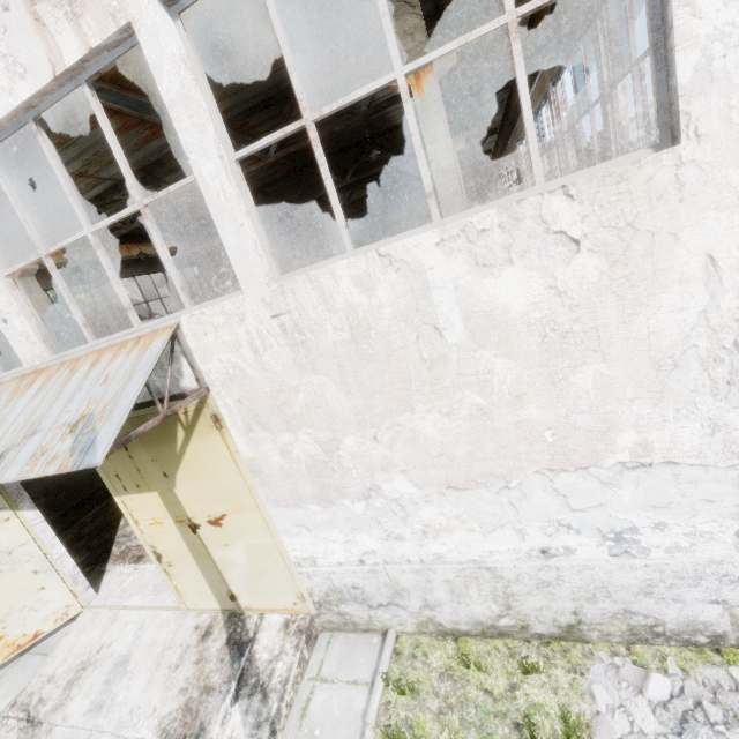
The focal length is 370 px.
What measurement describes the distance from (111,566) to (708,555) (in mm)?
11464

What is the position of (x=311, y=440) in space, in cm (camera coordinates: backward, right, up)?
(-468, -74, -90)

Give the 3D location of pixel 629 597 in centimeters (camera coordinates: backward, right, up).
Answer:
(-432, 304, -266)

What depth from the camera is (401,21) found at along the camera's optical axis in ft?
17.0

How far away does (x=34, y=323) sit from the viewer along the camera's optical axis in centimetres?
543

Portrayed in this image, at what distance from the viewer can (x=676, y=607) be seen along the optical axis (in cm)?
421

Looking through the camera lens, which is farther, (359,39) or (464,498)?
(359,39)

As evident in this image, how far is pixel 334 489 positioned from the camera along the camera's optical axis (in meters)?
4.87

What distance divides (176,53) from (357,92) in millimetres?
1760

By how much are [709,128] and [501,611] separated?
548 centimetres

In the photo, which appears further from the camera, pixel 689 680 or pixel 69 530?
pixel 69 530

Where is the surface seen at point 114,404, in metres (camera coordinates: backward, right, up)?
(-3.83, -2.64, -0.37)

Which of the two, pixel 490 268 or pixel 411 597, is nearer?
pixel 490 268

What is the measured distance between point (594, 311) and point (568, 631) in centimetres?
415

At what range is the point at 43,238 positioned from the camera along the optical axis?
535 inches

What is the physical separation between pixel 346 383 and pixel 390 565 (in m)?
2.74

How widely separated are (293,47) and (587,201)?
27.5 ft

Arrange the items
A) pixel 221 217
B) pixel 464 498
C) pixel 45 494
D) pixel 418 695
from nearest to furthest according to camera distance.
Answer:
pixel 221 217 < pixel 464 498 < pixel 418 695 < pixel 45 494

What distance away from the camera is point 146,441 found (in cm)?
545

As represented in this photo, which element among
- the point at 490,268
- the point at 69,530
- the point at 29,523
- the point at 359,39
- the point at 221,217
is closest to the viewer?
the point at 490,268

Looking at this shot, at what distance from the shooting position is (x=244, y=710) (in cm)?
512

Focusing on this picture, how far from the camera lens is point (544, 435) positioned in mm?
3871

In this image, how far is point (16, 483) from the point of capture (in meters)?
7.23
